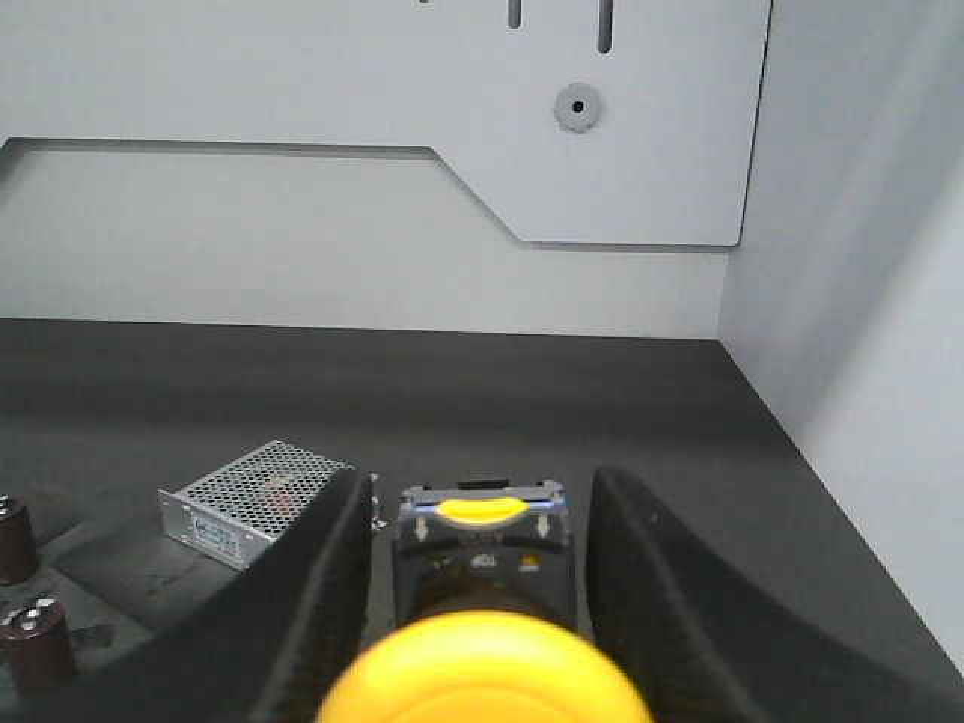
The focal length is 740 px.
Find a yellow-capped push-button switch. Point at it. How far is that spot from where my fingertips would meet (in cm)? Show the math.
Where the fingertips would meet: at (479, 523), depth ≈ 12.0 cm
Yellow-capped push-button switch: at (476, 512), depth ≈ 11.3 cm
Forward = object depth - fingertip depth = 11.3 - 12.0 = -0.7 cm
Right of the fingertips ≈ 0.0 cm
Down from the fingertips ≈ -0.3 cm
Straight-line distance = sqrt(forward^2 + right^2 + down^2) = sqrt((-0.7)^2 + 0.0^2 + (-0.3)^2) = 0.8 cm
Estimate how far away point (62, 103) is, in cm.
88.7
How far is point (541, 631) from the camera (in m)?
0.083
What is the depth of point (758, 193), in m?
0.839
